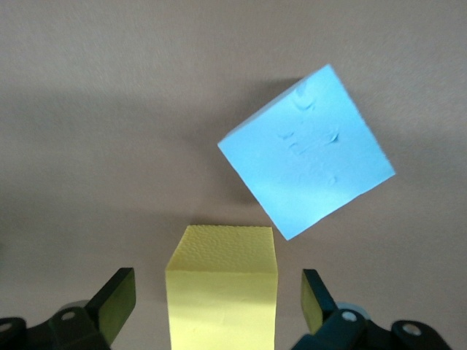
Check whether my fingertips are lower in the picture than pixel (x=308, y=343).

no

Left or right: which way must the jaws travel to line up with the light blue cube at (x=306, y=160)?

right

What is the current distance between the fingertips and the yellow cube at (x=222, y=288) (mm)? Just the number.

16

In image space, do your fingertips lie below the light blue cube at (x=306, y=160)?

yes

